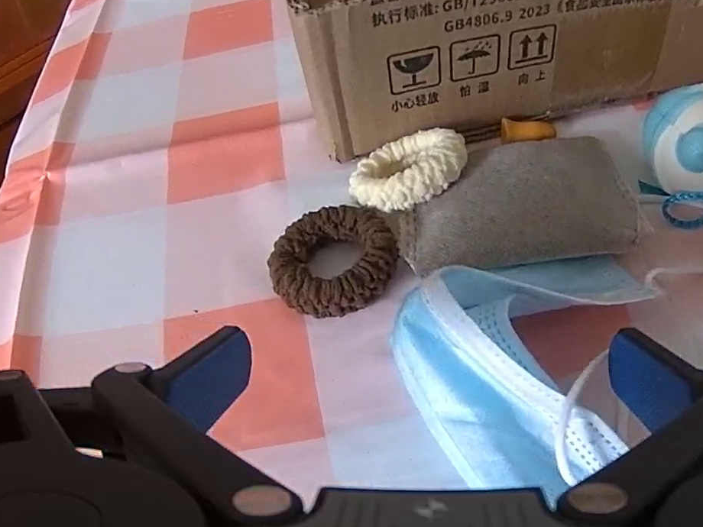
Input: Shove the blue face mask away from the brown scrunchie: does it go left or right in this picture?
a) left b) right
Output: b) right
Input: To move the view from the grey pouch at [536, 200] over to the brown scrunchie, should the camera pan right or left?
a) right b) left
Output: b) left
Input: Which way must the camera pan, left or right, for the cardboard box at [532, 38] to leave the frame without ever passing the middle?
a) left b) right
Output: a) left
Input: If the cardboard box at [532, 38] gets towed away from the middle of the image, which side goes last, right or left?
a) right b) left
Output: b) left
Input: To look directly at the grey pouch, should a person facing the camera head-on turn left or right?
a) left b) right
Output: a) left
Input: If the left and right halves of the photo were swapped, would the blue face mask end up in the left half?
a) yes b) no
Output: a) yes
